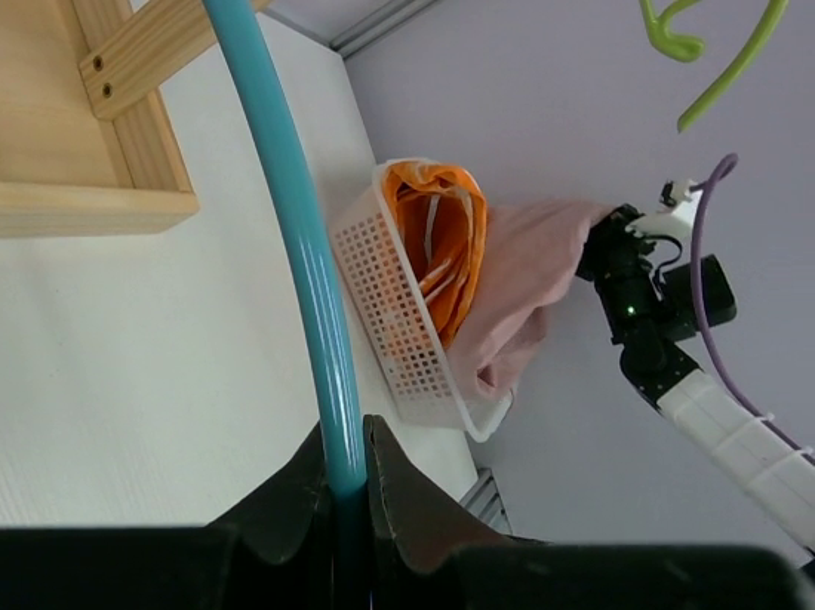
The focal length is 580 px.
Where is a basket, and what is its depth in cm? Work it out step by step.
Location: (365, 240)
Edge pixels: (349, 208), (474, 438)
Apparent size = sqrt((474 - 349)**2 + (438 - 208)**2) = 262 px
True size ~ 30.6 cm
Distance from the camera = focal length * true size / apparent size = 580 * 30.6 / 262 = 67.7 cm
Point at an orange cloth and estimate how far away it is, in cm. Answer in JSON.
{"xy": [448, 274], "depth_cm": 66.0}
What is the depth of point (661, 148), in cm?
75.6
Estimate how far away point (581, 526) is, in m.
0.893
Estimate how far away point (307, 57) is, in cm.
81.0
